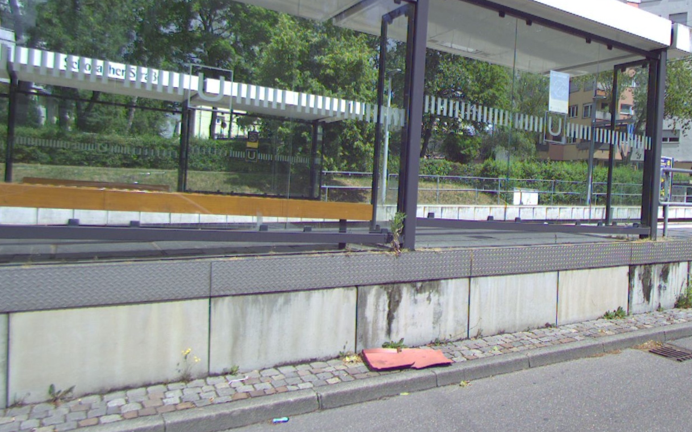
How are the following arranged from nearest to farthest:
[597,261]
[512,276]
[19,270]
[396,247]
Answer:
[19,270] → [396,247] → [512,276] → [597,261]

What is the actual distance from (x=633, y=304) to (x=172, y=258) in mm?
5280

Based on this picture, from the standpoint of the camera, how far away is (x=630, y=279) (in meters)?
6.41

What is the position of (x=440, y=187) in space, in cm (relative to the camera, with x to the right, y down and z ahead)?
(512, -146, 2962)

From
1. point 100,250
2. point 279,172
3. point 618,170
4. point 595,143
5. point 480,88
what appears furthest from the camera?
point 595,143

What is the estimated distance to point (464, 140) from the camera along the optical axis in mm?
44653

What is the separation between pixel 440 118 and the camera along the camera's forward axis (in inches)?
1383

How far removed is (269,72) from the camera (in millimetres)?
24204

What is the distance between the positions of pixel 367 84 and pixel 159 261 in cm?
2446

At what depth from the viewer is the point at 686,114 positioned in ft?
165

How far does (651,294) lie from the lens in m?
6.57

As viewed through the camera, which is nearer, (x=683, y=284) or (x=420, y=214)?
(x=420, y=214)

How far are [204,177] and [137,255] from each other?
21.1m

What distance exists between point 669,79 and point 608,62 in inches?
1594

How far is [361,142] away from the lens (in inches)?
948

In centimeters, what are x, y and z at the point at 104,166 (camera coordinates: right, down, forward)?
(-958, -193, 2361)

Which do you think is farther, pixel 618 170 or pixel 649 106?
pixel 618 170

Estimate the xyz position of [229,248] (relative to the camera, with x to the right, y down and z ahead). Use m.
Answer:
(-0.90, 0.24, 4.53)

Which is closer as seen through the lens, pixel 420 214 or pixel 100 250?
pixel 100 250

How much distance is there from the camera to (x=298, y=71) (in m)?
24.0

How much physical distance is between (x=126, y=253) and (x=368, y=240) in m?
2.05

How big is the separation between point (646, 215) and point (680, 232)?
1453 millimetres

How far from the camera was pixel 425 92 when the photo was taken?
16.7 feet
